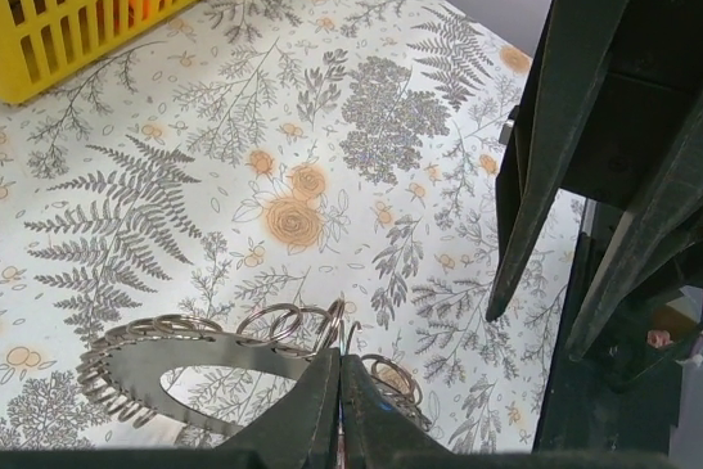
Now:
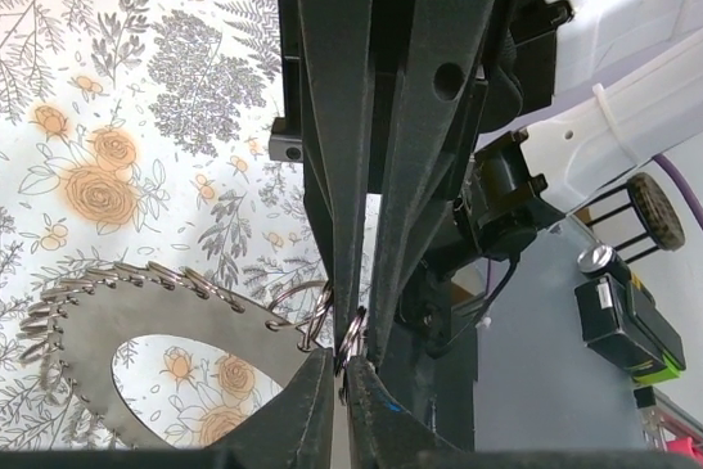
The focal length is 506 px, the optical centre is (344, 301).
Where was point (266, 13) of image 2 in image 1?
[457, 45]
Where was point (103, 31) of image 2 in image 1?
[308, 84]
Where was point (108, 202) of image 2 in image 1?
[298, 227]
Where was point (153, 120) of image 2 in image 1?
[342, 155]
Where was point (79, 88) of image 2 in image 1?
[284, 133]
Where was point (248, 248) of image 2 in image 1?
[419, 269]
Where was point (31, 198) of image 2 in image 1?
[240, 225]
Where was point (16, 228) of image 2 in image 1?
[227, 248]
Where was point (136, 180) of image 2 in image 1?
[323, 208]
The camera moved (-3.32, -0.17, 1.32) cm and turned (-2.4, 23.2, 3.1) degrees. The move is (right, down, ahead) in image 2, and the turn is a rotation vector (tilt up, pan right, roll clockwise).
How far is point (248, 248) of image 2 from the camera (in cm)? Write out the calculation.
Same point in image 1: (419, 269)
Lens distortion: small
With the camera's turn undone = (419, 269) rotated by (2.4, -23.2, -3.1) degrees = (208, 248)
Parallax in x = 208 - 248 = -40 px
Pixels from centre = 208 - 344 = -136 px
Depth = (focal length · move right - pixels from centre · move ahead) / parallax = (506 · (-3.32) - (-136) · 1.32) / (-40) = (-1679.92 - (-179.52)) / (-40) = -1500.4 / (-40) = 37.5 cm
